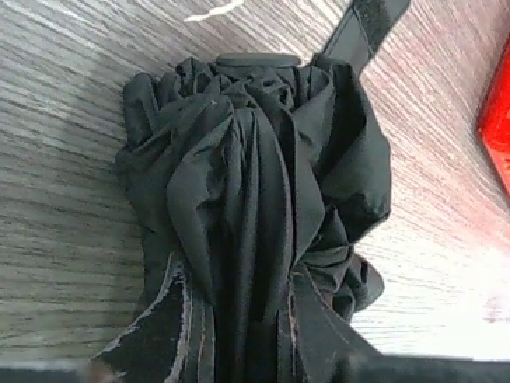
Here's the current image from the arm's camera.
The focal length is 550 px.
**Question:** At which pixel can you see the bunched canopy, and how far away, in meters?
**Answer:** (255, 173), 0.12 m

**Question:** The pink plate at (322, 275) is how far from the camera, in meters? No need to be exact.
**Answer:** I can't tell, because I don't see any pink plate.

